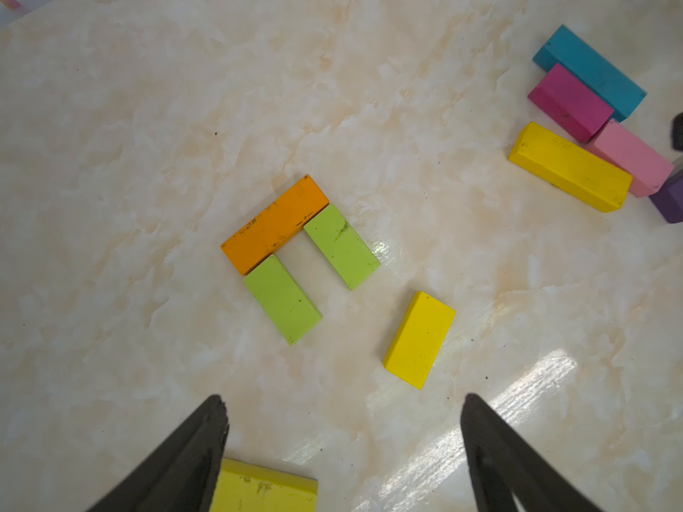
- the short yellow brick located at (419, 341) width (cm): 3
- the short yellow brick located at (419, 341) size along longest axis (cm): 6
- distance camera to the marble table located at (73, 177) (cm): 24
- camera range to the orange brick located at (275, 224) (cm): 22
